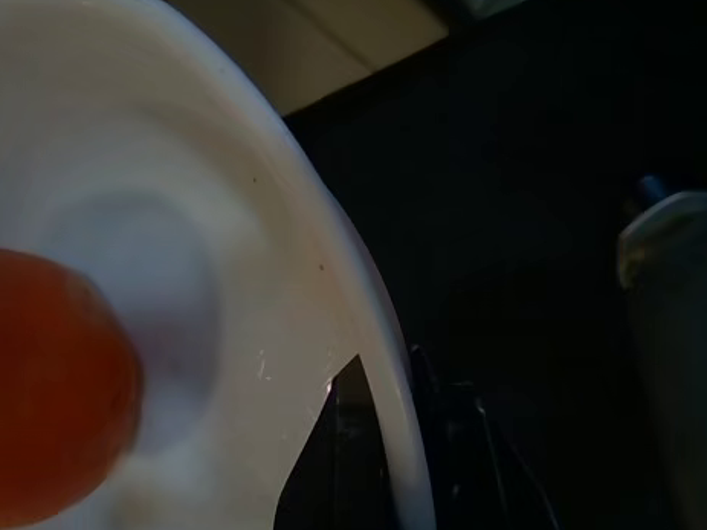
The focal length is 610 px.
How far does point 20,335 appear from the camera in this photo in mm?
117

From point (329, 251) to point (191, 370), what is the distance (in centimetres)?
8.2

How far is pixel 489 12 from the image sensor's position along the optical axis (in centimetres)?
63.9

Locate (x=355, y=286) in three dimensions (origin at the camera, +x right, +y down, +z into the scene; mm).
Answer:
(0, 3, 74)

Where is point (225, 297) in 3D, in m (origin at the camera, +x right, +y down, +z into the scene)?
(-0.028, 0.007, 0.135)

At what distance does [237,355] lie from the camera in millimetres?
136

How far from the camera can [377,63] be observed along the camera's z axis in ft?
2.341

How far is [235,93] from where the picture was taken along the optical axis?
0.076 metres

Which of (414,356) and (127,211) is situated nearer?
(414,356)

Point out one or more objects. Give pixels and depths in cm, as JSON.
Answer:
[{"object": "plate", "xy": [191, 486], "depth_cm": 14.7}]

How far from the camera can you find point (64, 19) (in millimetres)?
101

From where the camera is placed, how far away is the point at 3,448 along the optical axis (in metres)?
0.110

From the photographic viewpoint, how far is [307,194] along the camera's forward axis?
0.241 ft

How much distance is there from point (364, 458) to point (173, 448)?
0.089 m

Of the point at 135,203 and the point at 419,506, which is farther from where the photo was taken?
the point at 135,203

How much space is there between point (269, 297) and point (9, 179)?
7.4 centimetres
